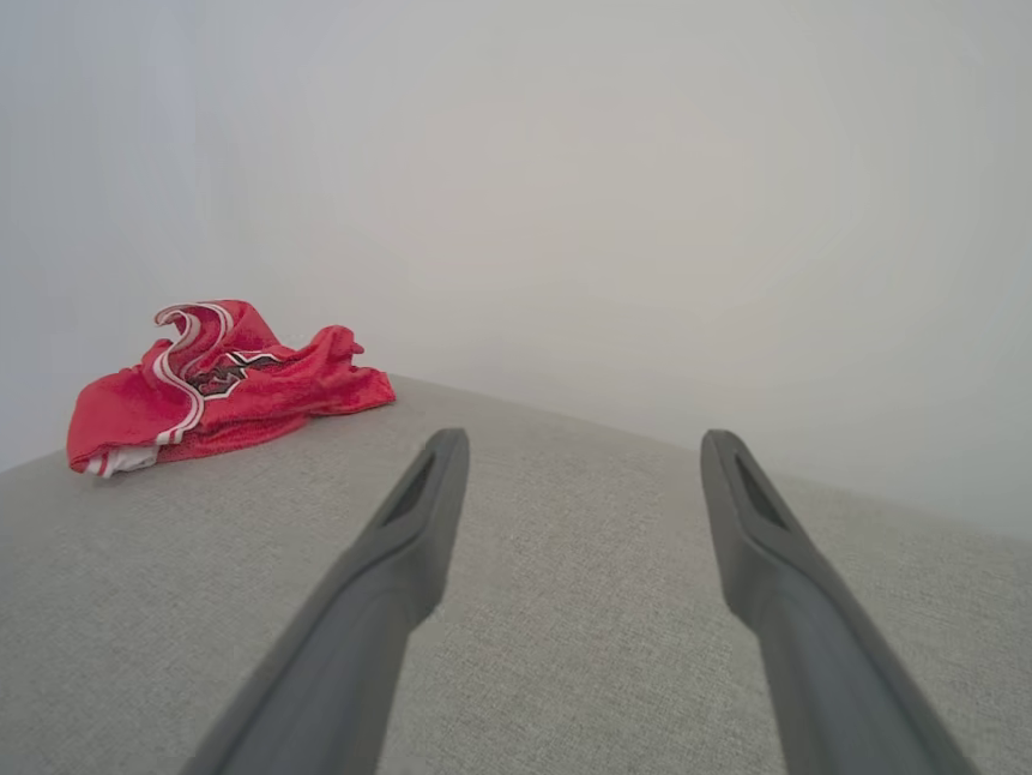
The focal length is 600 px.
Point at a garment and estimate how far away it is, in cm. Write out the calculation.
Pixel: (224, 390)
Edges: (206, 303), (235, 448)
Size in the image = √((235 − 206)² + (448 − 303)²) = 148 px
True size ≈ 12.3 cm
Distance = focal length × true size / size in the image = 600 × 12.3 / 148 = 49.9 cm
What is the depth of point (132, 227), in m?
0.892
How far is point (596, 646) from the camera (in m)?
0.279
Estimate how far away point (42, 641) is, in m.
0.289
